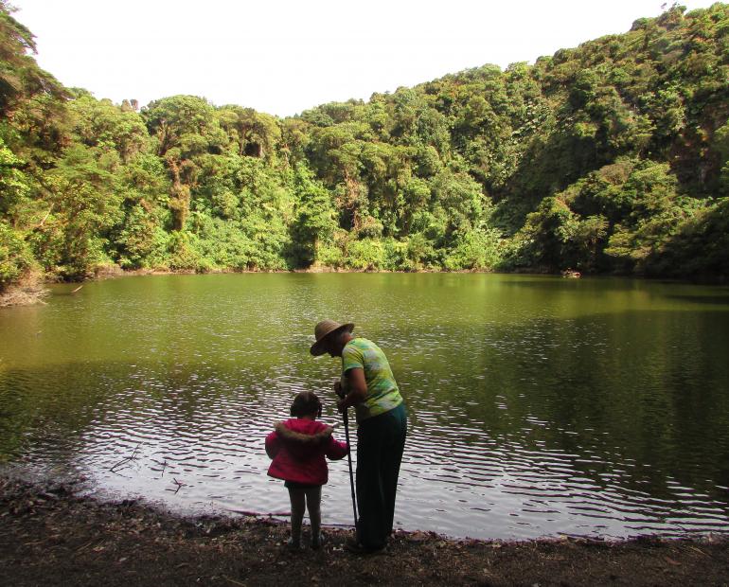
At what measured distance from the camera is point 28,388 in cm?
1027

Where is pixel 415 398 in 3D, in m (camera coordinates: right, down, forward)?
(0.96, 1.98, 10.16)

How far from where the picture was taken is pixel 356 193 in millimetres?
65375

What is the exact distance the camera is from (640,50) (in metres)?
65.4

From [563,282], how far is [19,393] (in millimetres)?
37259

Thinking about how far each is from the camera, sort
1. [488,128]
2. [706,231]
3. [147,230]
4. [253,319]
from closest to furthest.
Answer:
[253,319] < [706,231] < [147,230] < [488,128]

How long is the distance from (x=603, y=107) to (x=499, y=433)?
58.7 metres

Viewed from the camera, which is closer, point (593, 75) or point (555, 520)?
point (555, 520)

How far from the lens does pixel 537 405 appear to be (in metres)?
9.65

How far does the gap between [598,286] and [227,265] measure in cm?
3689

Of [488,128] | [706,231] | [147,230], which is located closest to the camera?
[706,231]

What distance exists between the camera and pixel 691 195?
46.5 metres

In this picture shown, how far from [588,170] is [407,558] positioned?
6282cm

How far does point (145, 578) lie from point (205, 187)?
59.2 meters

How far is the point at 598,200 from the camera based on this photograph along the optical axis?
165 feet

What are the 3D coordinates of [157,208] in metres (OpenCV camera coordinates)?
(-20.36, -8.34, 52.75)

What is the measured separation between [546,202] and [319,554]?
2123 inches

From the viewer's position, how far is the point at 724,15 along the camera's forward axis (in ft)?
187

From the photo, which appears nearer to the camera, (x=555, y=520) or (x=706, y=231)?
(x=555, y=520)

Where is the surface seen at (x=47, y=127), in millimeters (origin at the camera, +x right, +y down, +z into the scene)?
(-18834, -9882, 31875)

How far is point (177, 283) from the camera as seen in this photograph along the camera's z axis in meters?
38.8

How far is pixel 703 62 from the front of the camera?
169ft

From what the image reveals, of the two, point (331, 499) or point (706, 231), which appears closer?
point (331, 499)
